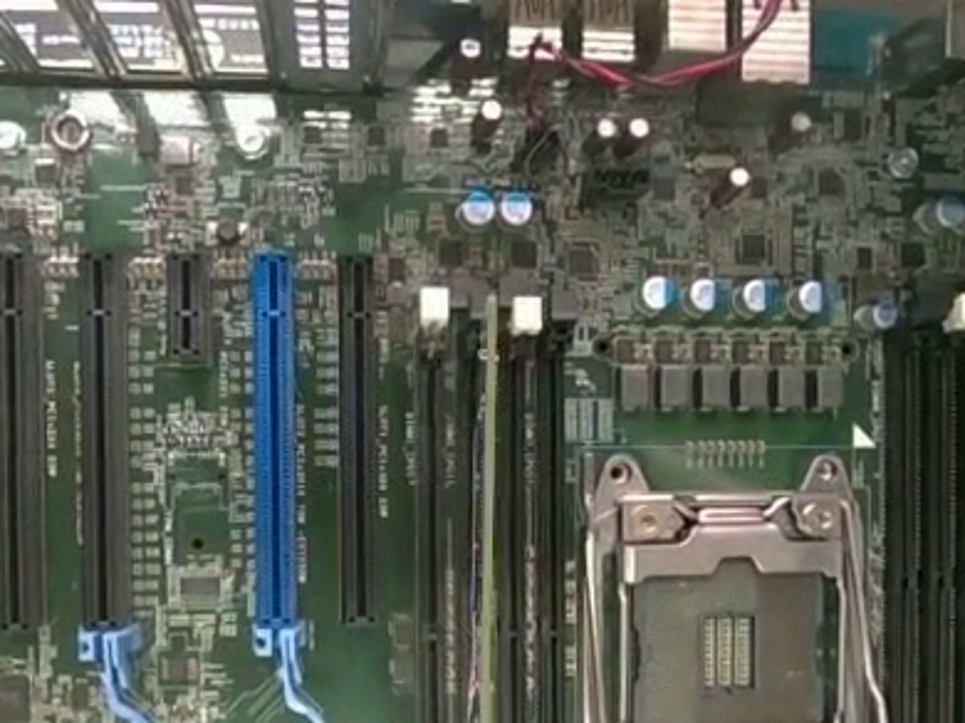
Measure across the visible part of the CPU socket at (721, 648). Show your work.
Physical span: about 7.8 cm
Endpoints: (582, 655), (868, 642)
Span in pixels = sqrt((868 - 582)^2 + (655 - 642)^2) = 286 px
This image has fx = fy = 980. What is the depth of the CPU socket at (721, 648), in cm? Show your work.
Distance from the camera = focal length * physical span / span in pixels = 980 * 7.8 / 286 = 26.7 cm
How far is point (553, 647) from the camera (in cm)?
24.9
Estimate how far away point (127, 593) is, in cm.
23.7
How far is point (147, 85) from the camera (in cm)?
24.1
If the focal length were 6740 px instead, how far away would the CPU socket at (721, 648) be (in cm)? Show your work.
Distance from the camera = focal length * physical span / span in pixels = 6740 * 7.8 / 286 = 183.8 cm
